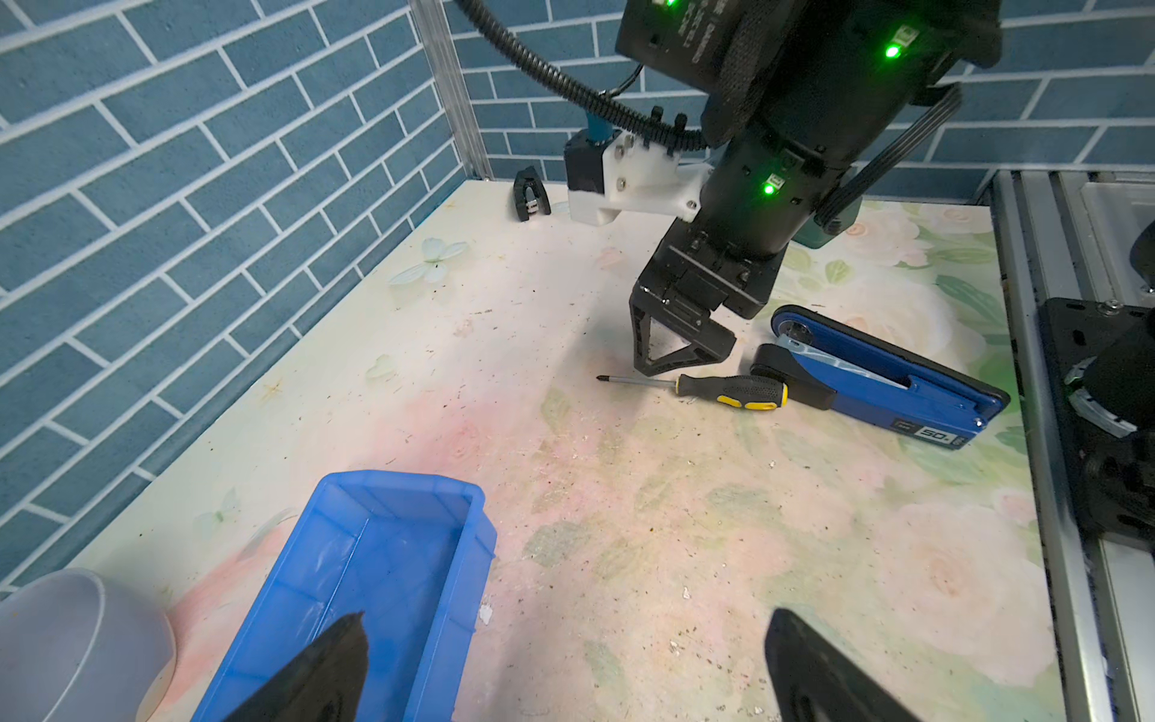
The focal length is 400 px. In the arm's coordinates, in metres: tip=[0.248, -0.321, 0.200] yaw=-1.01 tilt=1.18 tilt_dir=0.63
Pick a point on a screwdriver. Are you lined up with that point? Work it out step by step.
Screwdriver: pixel (733, 390)
Where the gripper would land if it went straight down: (621, 701)
Gap right in the image ≈ 0.110 m
Gap up in the image ≈ 0.183 m
Image right, in the arm's axes = (cos(yaw), sin(yaw)) = (cos(-1.01), sin(-1.01)) = (0.532, -0.847)
Image up, in the arm's axes = (-sin(yaw), cos(yaw)) = (0.847, 0.532)
Move = gap right · image right + gap up · image up = 0.110 · (0.532, -0.847) + 0.183 · (0.847, 0.532) = (0.214, 0.004) m
Target = tip + move = (0.248, -0.321) + (0.214, 0.004) = (0.462, -0.317) m
Length of the move = √(0.214² + 0.004²) = 0.214 m
Lined up (within 0.02 m)? 0.214 ≥ 0.02, so no
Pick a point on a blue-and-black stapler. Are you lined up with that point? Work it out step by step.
Blue-and-black stapler: pixel (887, 379)
Where the gripper would land if it went straight down: (621, 701)
Gap right in the image ≈ 0.214 m
Gap up in the image ≈ 0.169 m
Image right, in the arm's axes = (cos(yaw), sin(yaw)) = (cos(-1.01), sin(-1.01)) = (0.532, -0.847)
Image up, in the arm's axes = (-sin(yaw), cos(yaw)) = (0.847, 0.532)
Move = gap right · image right + gap up · image up = 0.214 · (0.532, -0.847) + 0.169 · (0.847, 0.532) = (0.257, -0.091) m
Target = tip + move = (0.248, -0.321) + (0.257, -0.091) = (0.505, -0.412) m
Length of the move = √(0.257² + (-0.091)²) = 0.273 m
Lined up (within 0.02 m)? 0.273 ≥ 0.02, so no
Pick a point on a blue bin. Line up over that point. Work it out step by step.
Blue bin: pixel (373, 562)
Where the gripper would land if it went straight down: (621, 701)
Gap right in the image ≈ -0.184 m
Gap up in the image ≈ 0.087 m
Image right, in the arm's axes = (cos(yaw), sin(yaw)) = (cos(-1.01), sin(-1.01)) = (0.532, -0.847)
Image up, in the arm's axes = (-sin(yaw), cos(yaw)) = (0.847, 0.532)
Move = gap right · image right + gap up · image up = -0.184 · (0.532, -0.847) + 0.087 · (0.847, 0.532) = (-0.024, 0.202) m
Target = tip + move = (0.248, -0.321) + (-0.024, 0.202) = (0.224, -0.119) m
Length of the move = √((-0.024)² + 0.202²) = 0.203 m
Lined up already (within 0.02 m)? 0.203 ≥ 0.02, so no
